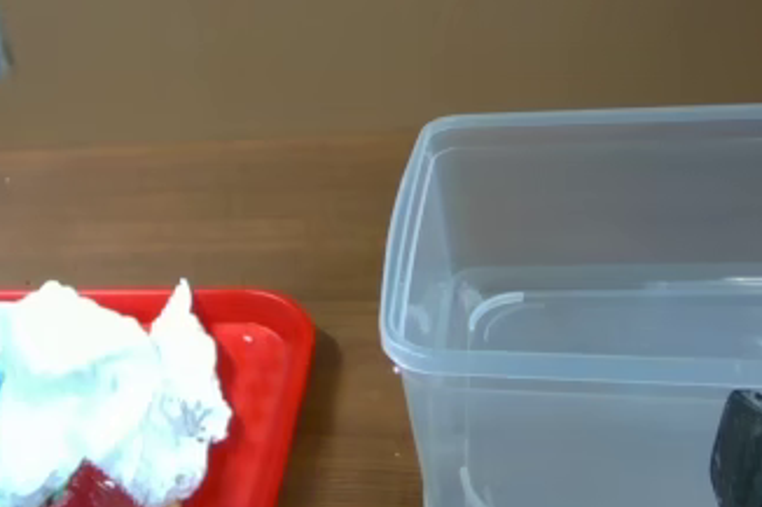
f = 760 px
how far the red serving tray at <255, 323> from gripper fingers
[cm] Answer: 32.7
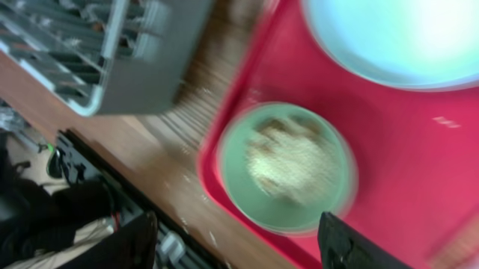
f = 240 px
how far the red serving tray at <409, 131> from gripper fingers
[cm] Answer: 19.5
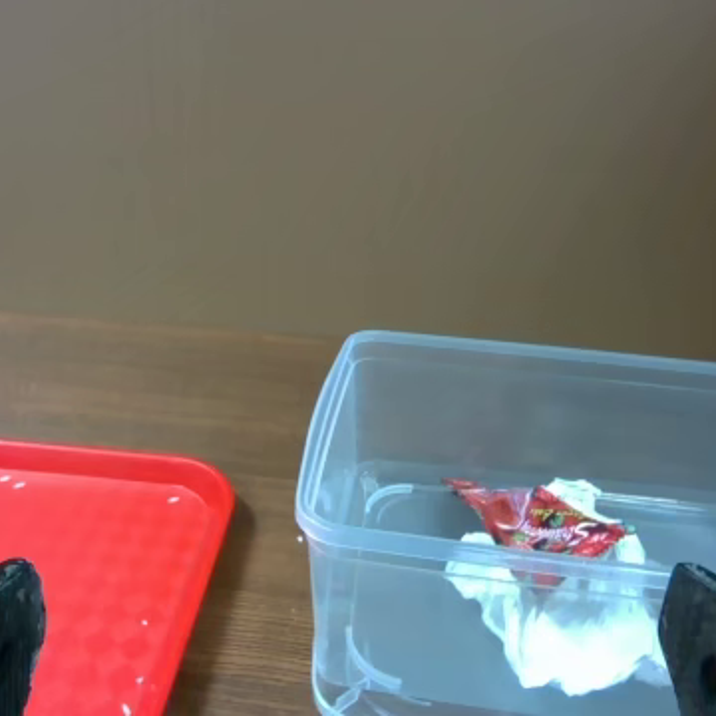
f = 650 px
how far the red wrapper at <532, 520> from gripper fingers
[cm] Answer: 26.3
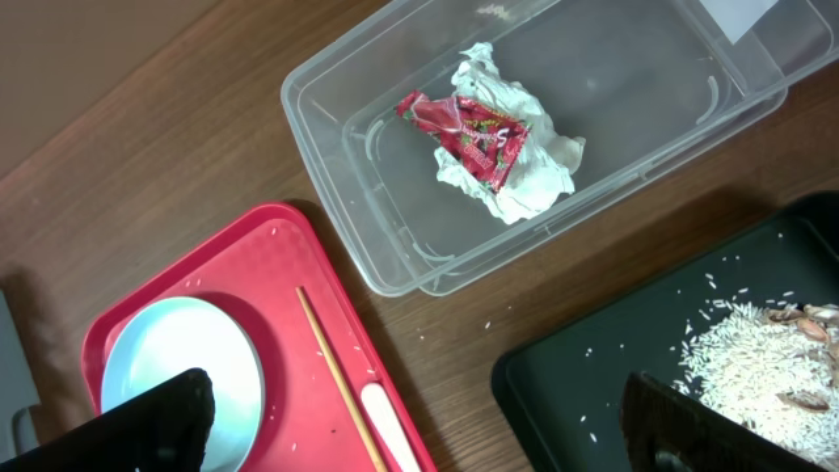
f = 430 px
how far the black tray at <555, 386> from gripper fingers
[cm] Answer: 27.5
